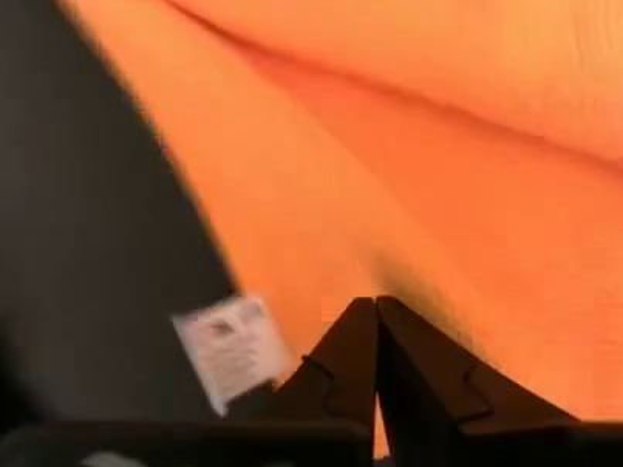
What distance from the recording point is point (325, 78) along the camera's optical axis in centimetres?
12.1

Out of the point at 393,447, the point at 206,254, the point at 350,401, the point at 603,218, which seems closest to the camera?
the point at 350,401

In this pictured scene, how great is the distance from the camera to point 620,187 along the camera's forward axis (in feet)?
0.365

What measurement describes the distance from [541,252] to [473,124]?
0.034 m

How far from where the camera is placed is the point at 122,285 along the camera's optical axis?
13.9 centimetres

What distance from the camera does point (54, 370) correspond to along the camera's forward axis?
0.146m

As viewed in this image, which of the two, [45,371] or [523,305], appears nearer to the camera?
[523,305]

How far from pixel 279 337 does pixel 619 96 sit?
96 millimetres

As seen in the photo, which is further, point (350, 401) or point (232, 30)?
point (232, 30)

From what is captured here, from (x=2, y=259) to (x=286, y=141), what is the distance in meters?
0.092

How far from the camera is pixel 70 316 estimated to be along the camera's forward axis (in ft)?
0.470

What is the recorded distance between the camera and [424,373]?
0.069 m

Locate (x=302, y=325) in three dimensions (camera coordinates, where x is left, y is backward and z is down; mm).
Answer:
(2, -127, 23)

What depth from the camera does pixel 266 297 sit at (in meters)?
0.130

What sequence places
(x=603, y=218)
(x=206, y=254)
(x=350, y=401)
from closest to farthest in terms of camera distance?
(x=350, y=401), (x=603, y=218), (x=206, y=254)

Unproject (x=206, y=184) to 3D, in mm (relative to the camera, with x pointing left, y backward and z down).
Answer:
(27, -131, -13)

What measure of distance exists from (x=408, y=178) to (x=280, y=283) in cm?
4.2

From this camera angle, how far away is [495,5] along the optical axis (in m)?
0.108

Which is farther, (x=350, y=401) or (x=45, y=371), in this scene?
(x=45, y=371)

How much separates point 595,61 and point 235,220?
9.1cm

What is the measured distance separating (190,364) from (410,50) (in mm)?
98

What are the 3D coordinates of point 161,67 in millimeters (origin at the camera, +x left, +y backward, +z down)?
(38, -128, -42)

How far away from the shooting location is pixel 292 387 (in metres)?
0.065
